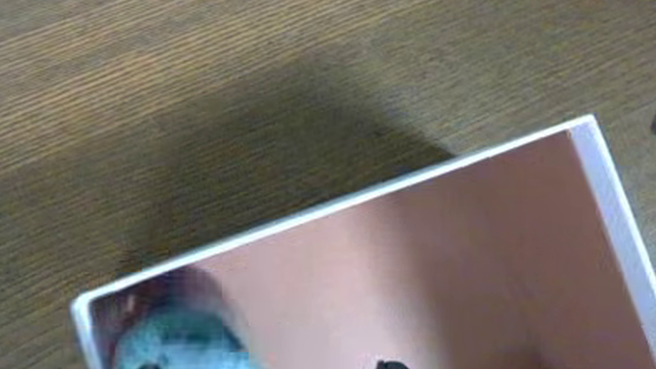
Is the gap between the camera and point 353,69 smaller than 0.56m? Answer yes or no.

Yes

Range to point 90,65? Reply in plain English.

Roughly 0.254m.

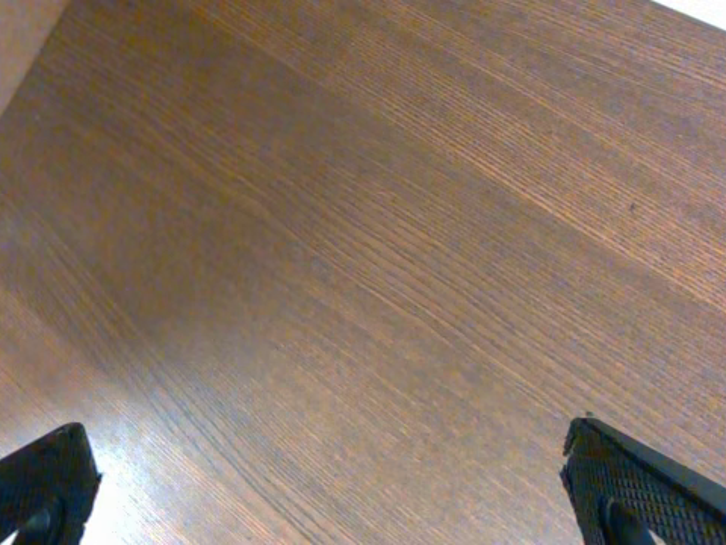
Is the gap between the camera and point 24,41 smaller than 0.2m? Answer yes or no.

No

Range to point 236,510? Reply in plain English.

Roughly 0.343m.

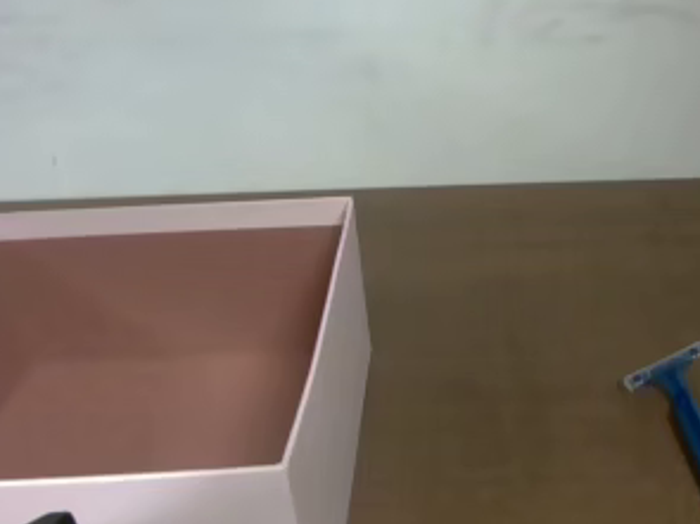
Is the gap between the camera and point 364,392 smaller than 0.2m? Answer yes or no.

No

Range to point 27,124? Reply in plain English.

Roughly 0.663m.

